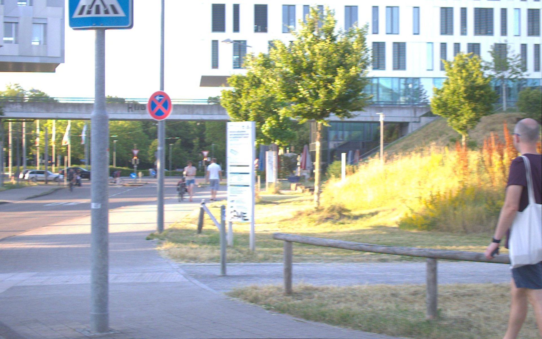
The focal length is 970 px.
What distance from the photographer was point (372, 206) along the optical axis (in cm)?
2717

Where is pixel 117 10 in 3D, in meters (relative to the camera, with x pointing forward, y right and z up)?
(8.59, -1.34, 1.37)

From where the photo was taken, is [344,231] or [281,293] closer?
[281,293]

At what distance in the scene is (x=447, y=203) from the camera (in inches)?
807

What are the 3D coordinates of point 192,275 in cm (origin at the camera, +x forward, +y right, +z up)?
(1319, -104, -149)

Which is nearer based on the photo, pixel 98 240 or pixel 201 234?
pixel 98 240

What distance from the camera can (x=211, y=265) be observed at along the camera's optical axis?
47.2ft

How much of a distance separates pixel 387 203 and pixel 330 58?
517cm

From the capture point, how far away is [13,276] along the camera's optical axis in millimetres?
13851

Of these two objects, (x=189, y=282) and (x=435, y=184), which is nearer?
(x=189, y=282)

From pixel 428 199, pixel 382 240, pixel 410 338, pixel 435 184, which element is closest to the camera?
pixel 410 338

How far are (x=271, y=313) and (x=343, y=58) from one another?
14.3m

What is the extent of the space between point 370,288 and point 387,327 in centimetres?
322

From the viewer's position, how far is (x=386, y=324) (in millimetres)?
8981

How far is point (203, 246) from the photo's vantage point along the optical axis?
17.1 metres

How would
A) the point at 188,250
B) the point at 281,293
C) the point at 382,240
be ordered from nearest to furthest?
the point at 281,293 → the point at 188,250 → the point at 382,240

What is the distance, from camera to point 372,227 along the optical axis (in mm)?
22343

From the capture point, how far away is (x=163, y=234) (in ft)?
68.6

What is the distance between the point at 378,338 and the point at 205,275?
509 centimetres

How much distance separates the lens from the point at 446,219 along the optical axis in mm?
19871

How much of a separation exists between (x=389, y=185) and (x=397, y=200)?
372 cm

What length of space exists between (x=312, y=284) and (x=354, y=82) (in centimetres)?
1160

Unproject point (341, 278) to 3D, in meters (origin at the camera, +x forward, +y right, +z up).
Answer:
(13.15, 0.98, -1.51)
